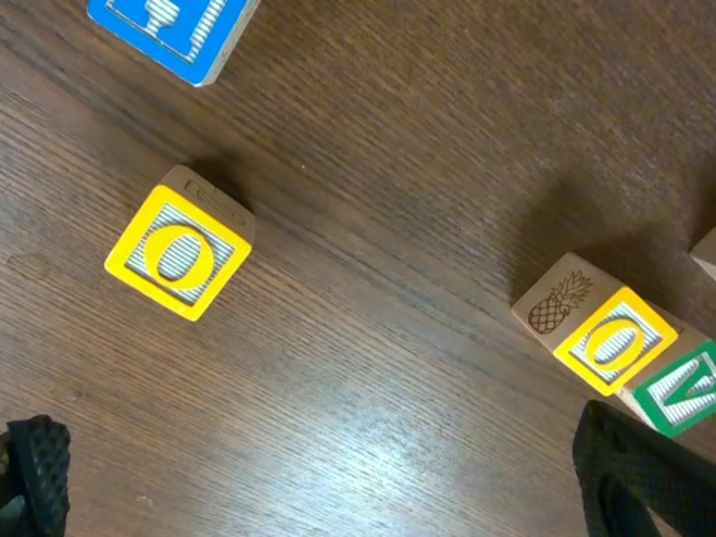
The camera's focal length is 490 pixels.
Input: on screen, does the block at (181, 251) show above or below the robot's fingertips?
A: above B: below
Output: A
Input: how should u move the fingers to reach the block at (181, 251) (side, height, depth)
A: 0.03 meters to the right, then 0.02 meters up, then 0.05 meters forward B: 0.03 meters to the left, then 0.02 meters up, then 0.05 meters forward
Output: B
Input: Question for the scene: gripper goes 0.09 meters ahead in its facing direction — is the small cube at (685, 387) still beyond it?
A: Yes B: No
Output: B
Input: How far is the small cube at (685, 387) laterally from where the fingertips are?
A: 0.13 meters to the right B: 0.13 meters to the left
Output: A
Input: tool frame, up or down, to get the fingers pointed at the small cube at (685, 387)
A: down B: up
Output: A
